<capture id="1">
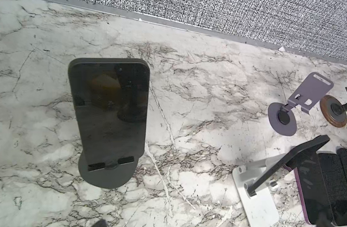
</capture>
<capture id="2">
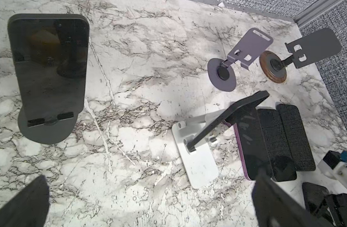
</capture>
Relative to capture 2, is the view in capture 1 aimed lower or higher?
higher
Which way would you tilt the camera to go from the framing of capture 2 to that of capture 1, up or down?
up
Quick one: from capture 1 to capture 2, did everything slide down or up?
up
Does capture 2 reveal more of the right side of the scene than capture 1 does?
yes
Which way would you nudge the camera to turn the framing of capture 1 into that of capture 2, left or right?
right
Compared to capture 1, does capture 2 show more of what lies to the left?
no
